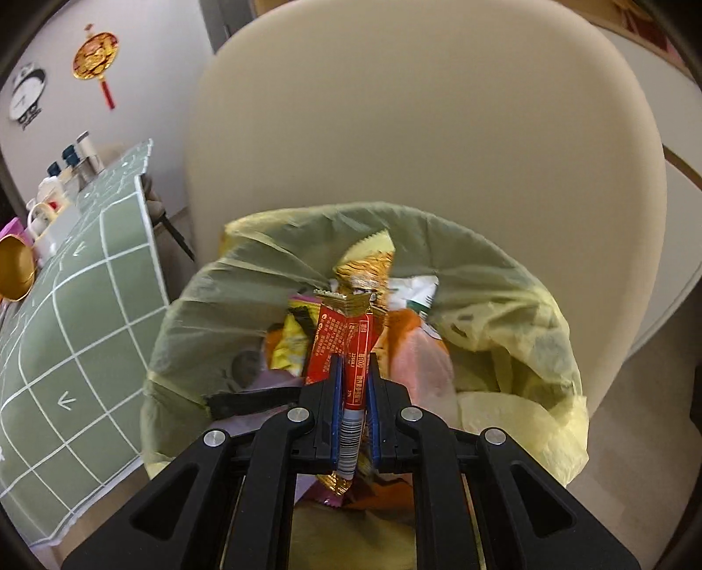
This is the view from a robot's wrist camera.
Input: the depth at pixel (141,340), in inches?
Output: I'd say 5.6 inches.
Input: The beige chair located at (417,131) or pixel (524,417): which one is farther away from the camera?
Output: The beige chair located at (417,131) is further away.
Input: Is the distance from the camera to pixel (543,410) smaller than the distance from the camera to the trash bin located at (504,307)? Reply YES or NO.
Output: YES
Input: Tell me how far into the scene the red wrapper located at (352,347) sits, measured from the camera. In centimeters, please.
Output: Close to 11.6 centimeters.
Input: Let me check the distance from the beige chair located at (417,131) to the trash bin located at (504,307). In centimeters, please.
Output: ~10.8 centimeters
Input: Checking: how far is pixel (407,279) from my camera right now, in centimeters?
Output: Close to 16.4 centimeters.
